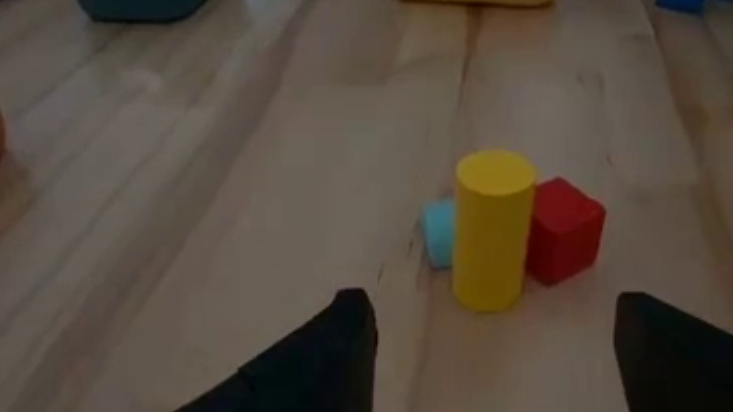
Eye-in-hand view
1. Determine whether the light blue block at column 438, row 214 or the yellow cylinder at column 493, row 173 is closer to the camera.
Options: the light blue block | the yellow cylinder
the yellow cylinder
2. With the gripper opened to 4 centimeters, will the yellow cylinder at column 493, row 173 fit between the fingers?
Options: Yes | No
Yes
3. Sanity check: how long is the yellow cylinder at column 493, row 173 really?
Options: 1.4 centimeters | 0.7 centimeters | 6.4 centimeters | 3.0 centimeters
6.4 centimeters
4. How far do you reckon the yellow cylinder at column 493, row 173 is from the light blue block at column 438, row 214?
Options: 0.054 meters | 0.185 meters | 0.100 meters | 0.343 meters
0.054 meters
